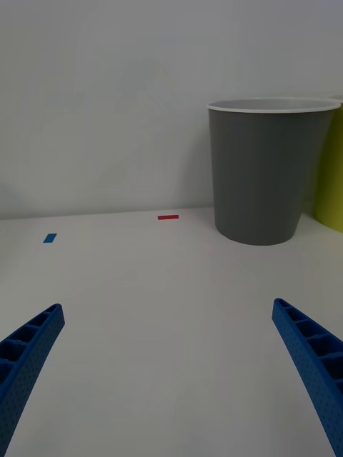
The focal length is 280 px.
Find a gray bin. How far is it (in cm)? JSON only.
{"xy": [267, 176], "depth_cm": 43.5}
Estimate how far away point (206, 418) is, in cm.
25.5
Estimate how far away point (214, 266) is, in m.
0.456
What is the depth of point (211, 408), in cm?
26.2
